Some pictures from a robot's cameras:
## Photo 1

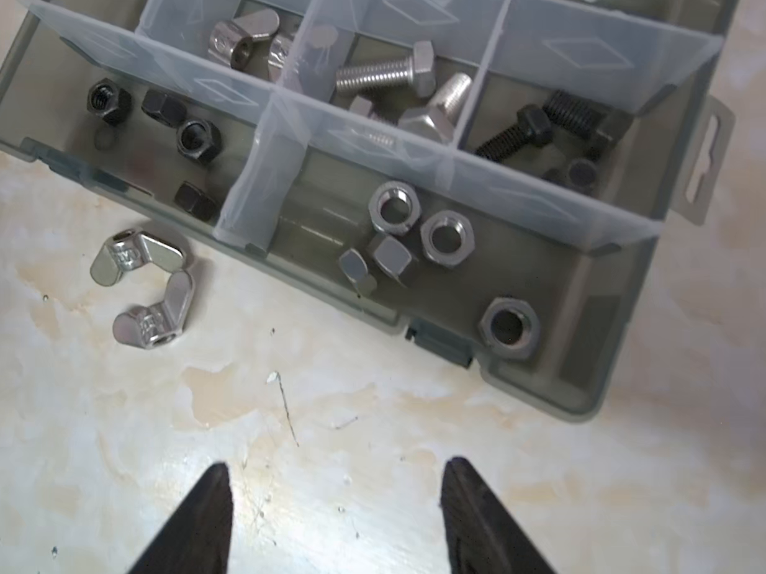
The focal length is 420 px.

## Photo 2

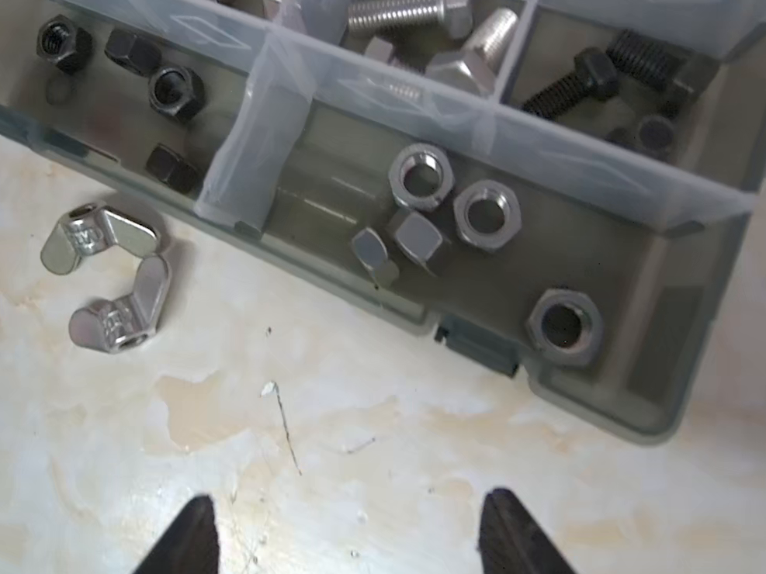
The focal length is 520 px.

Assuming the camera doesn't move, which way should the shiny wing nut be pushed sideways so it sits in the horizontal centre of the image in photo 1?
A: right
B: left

A: right

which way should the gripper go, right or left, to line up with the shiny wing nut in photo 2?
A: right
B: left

B: left

